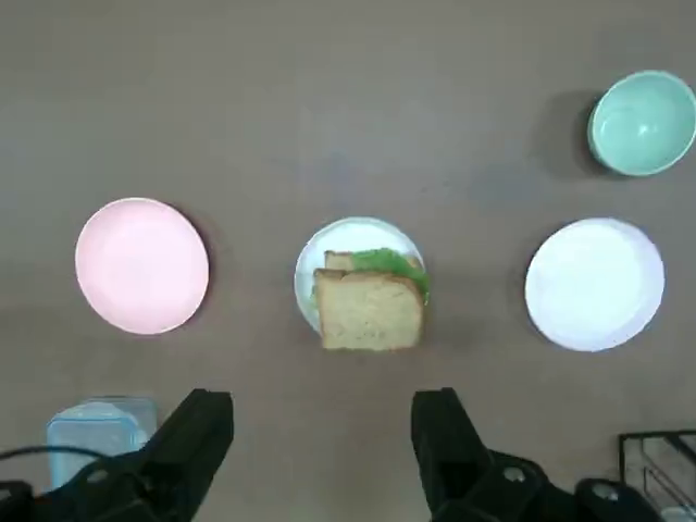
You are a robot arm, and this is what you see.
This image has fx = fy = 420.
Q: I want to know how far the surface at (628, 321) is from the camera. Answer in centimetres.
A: It's 58.2 centimeters away.
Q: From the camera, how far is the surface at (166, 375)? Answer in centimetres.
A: About 65.4 centimeters.
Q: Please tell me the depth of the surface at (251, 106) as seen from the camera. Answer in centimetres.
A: The camera is 58.7 centimeters from the surface at (251, 106).
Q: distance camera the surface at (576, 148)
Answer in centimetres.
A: 56.6 centimeters.
